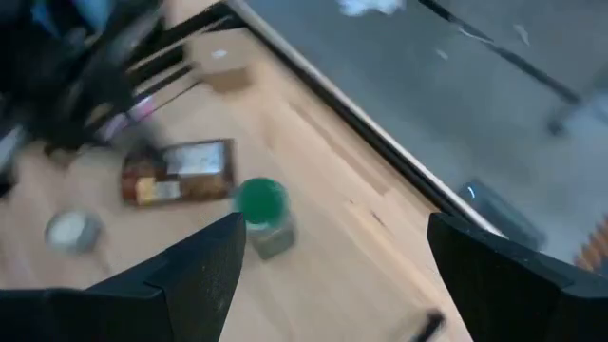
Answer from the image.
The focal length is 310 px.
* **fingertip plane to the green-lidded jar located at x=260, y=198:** 12.2 centimeters
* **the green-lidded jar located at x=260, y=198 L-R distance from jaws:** 4.9 centimeters to the left
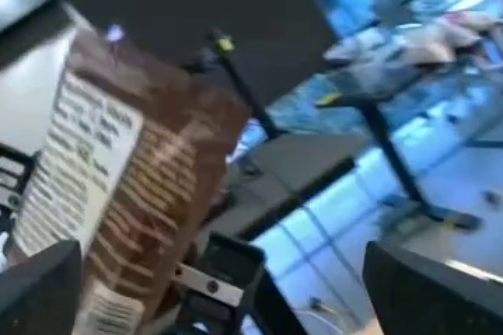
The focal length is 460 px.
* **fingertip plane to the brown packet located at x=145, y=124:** 5.8 centimeters
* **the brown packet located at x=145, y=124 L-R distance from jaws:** 2.4 centimeters to the left
